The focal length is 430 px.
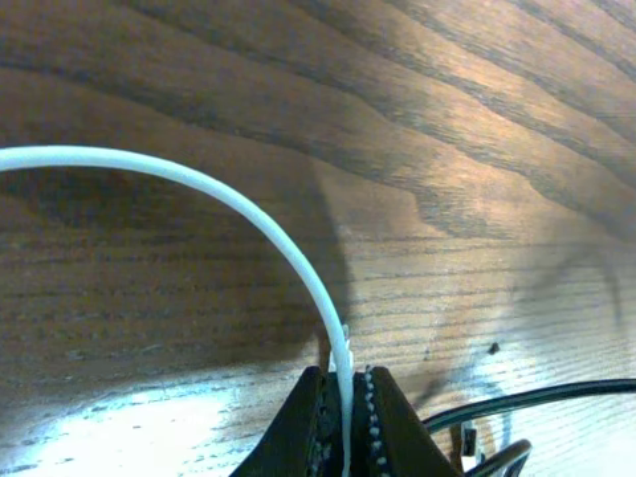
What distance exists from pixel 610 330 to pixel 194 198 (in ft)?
0.609

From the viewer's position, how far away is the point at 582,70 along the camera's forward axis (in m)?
0.126

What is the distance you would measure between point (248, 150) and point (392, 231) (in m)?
0.043

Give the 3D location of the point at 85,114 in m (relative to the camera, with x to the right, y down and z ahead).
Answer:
(-0.038, -0.020, 0.073)

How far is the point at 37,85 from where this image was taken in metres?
0.069

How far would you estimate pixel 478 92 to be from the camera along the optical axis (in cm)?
11.0

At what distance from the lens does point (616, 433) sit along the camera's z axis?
21.1 centimetres

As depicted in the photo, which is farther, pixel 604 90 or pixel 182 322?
pixel 604 90

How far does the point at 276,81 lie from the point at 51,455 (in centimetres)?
8.4

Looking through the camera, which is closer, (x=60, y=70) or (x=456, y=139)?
(x=60, y=70)

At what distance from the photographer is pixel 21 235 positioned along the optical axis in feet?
0.242

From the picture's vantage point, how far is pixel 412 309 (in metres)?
0.120

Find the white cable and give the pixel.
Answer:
[186, 179]

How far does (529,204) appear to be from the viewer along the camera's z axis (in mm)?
131

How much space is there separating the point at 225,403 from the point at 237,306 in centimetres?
2.4

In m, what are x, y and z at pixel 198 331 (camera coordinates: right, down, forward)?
(-0.025, 0.020, 0.092)

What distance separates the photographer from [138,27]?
7.3cm

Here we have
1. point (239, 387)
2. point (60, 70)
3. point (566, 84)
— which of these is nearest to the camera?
point (60, 70)
